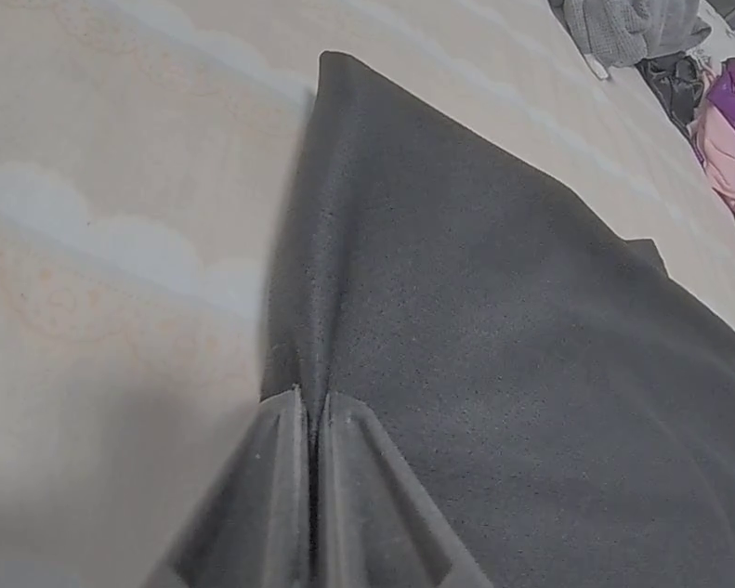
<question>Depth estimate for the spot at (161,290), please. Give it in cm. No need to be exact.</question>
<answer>The depth at the spot at (161,290) is 11 centimeters.</answer>
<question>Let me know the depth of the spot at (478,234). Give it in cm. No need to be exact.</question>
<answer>The z-distance from the camera to the spot at (478,234) is 17 centimeters.</answer>
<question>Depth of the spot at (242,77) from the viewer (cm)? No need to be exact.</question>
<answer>The z-distance from the camera to the spot at (242,77) is 14 centimeters.</answer>
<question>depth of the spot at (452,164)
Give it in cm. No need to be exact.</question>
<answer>The distance from the camera to the spot at (452,164) comes out to 17 centimeters.</answer>
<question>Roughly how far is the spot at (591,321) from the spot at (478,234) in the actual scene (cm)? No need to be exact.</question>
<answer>The segment joining the spot at (591,321) and the spot at (478,234) has a length of 7 centimeters.</answer>
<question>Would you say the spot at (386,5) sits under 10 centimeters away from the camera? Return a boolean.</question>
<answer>False</answer>
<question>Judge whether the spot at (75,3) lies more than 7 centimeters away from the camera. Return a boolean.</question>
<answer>True</answer>
